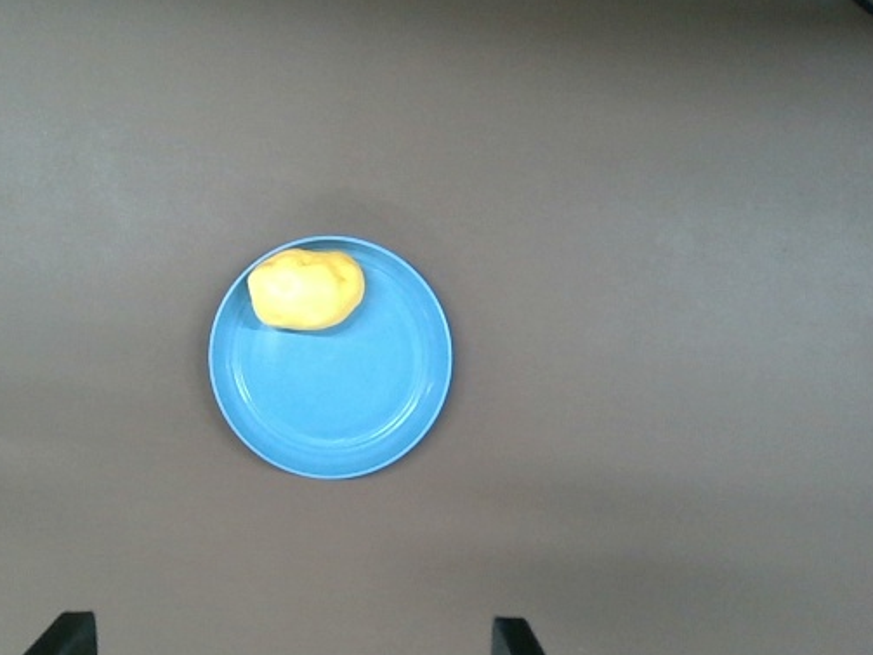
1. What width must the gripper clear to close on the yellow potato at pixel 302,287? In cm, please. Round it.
6 centimetres.
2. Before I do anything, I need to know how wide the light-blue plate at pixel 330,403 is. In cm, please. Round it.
20 centimetres.
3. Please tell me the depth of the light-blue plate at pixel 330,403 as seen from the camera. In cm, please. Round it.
57 centimetres.
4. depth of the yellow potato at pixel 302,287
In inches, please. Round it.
20 inches.
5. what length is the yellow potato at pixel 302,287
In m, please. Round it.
0.09 metres.
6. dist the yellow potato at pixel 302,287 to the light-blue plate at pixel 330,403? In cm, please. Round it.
11 centimetres.
